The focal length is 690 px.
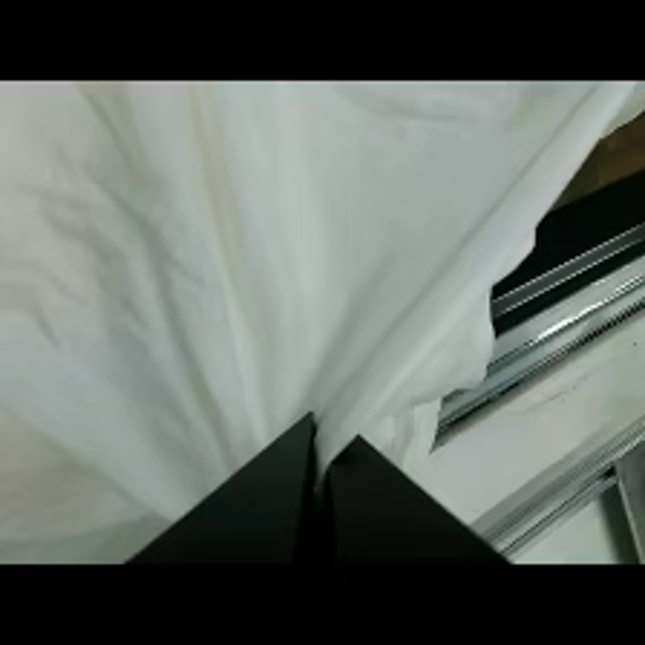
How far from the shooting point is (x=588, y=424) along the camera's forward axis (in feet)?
1.722

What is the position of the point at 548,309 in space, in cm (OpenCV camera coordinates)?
(18.2, -1.8, 51.0)

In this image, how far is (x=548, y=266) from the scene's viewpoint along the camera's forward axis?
511 millimetres

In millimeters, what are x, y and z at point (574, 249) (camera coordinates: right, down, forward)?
(207, -64, 523)

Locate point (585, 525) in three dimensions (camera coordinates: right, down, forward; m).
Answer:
(0.214, 0.144, 0.518)

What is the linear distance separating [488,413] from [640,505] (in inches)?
6.19

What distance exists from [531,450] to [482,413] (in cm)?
5.3

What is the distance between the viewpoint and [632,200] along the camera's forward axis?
554 millimetres

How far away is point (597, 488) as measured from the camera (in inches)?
20.44

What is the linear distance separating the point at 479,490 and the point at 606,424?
13.2 cm

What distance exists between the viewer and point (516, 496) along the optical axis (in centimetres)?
49.2

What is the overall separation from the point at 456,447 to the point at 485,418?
0.104 ft

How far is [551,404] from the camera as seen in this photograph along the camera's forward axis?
50.7cm

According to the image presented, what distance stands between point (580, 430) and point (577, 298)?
10.0 cm

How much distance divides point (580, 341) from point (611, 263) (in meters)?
0.070

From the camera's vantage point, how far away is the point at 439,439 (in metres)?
0.461

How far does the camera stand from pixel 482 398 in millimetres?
481

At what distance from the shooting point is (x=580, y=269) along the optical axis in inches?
20.69
